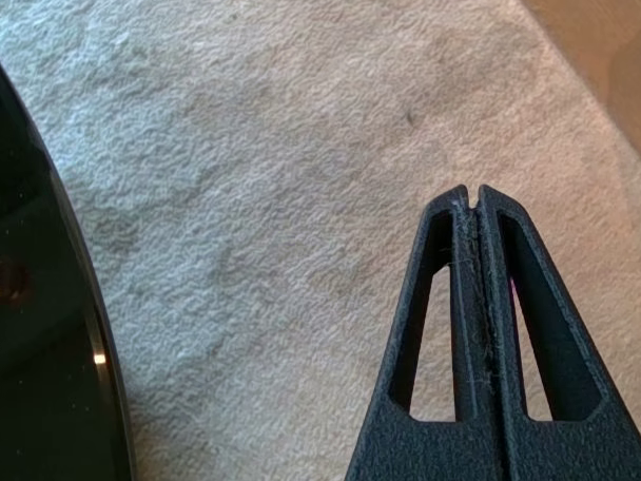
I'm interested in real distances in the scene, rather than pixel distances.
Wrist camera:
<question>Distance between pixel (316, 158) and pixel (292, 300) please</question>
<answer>155 millimetres</answer>
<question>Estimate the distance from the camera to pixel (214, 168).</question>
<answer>761 millimetres</answer>
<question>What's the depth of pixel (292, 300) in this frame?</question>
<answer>715 millimetres</answer>
